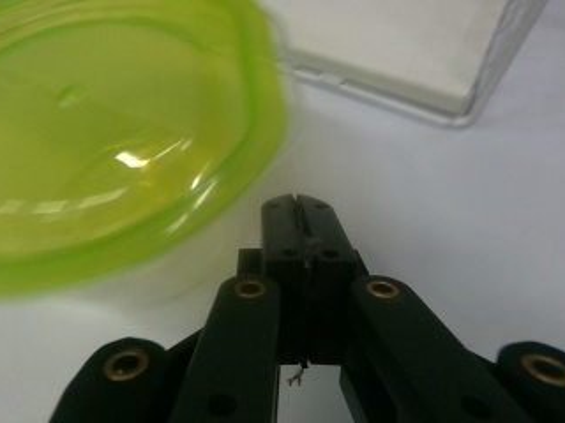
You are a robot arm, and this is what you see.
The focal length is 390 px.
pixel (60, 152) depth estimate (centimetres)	15.4
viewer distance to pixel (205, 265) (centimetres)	11.7
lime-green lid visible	yes
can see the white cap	no
